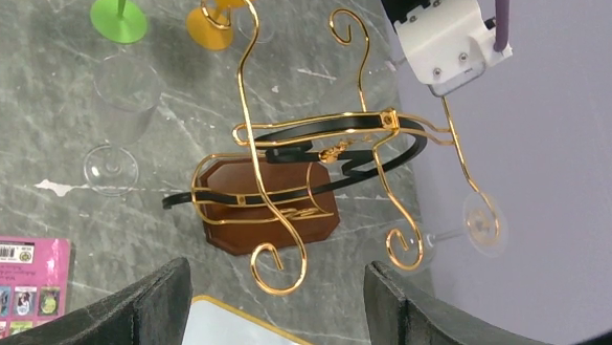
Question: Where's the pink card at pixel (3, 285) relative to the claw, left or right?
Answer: left

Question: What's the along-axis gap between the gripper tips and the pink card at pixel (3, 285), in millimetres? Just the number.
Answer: 138

